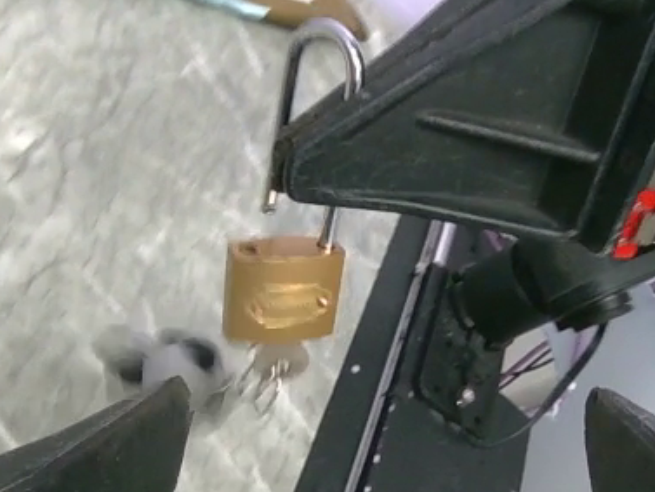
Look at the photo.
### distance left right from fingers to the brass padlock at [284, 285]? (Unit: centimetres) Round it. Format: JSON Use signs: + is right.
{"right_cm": -3}

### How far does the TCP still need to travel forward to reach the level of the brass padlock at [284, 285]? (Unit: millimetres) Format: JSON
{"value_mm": 38}

